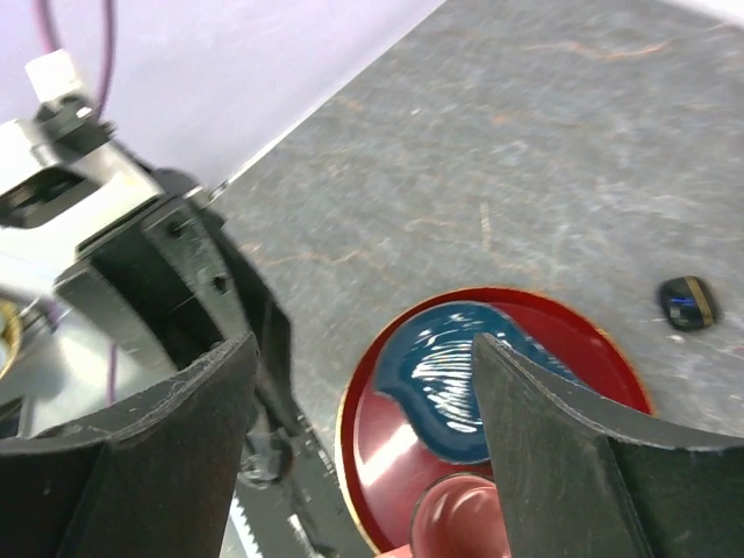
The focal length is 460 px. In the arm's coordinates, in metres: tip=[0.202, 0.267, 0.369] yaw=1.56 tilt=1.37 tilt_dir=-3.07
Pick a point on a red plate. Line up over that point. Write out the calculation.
Red plate: pixel (386, 467)
Going straight down, the gripper lands at: (494, 461)
Error right in the image ≈ -0.109 m
Error up in the image ≈ -0.002 m
Image right, in the arm's axes = (cos(yaw), sin(yaw)) = (cos(1.56), sin(1.56)) = (0.011, 1.000)
Image up, in the arm's axes = (-sin(yaw), cos(yaw)) = (-1.000, 0.011)
Move = error right * image right + error up * image up = -0.109 * (0.011, 1.000) + (-0.002) * (-1.000, 0.011) = (0.001, -0.109) m
Goal = tip + move = (0.202, 0.267) + (0.001, -0.109) = (0.203, 0.158) m
Length of the move = sqrt(0.001^2 + (-0.109)^2) = 0.109 m
Already lined up (within 0.02 m)? 0.109 >= 0.02, so no
